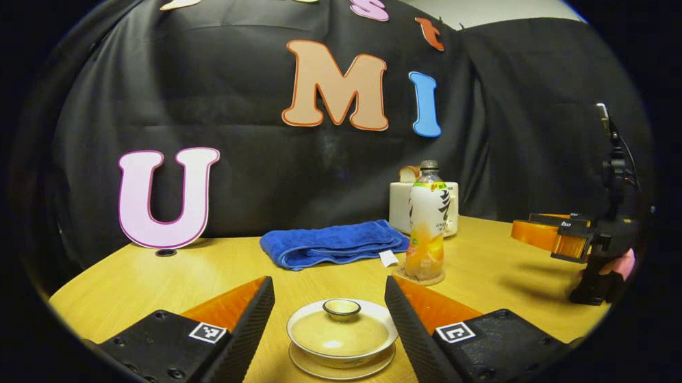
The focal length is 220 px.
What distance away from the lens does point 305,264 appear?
1.314ft

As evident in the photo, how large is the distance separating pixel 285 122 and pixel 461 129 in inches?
28.75

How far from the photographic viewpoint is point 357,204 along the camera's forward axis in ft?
2.310

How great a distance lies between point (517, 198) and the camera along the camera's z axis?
0.703 meters

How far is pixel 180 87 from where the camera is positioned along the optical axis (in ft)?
1.394

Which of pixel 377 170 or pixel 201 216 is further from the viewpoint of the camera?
pixel 377 170

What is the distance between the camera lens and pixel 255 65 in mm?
491

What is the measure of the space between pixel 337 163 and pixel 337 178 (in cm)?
5.5

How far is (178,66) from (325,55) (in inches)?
18.09

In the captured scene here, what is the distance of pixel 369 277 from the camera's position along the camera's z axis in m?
0.350

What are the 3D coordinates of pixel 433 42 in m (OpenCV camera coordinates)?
(0.447, -0.789, 0.734)

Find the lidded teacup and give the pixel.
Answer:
(341, 338)

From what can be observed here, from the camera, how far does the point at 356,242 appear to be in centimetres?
48.9

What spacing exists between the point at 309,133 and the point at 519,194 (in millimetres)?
873

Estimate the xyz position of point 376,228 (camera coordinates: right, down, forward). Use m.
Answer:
(0.097, 0.113, 0.579)

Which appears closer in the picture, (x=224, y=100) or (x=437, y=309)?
(x=437, y=309)

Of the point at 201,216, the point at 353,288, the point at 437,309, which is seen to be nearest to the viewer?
the point at 437,309

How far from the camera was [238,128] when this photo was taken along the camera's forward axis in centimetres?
52.4
